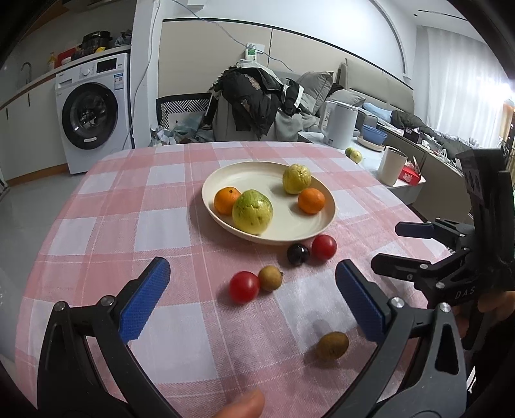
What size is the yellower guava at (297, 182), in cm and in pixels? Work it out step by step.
Physical span ≈ 4.9 cm
Edges: (297, 164), (297, 194)
Span in pixels = 194 − 164 = 30 px
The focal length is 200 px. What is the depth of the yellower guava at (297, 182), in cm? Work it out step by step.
Depth = focal length × physical span ÷ span in pixels = 200 × 4.9 ÷ 30 = 32.7 cm
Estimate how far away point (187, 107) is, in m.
1.598
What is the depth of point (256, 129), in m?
1.125
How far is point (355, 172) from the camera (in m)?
0.449
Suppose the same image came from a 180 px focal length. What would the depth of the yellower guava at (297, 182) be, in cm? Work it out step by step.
Depth = focal length × physical span ÷ span in pixels = 180 × 4.9 ÷ 30 = 29.4 cm
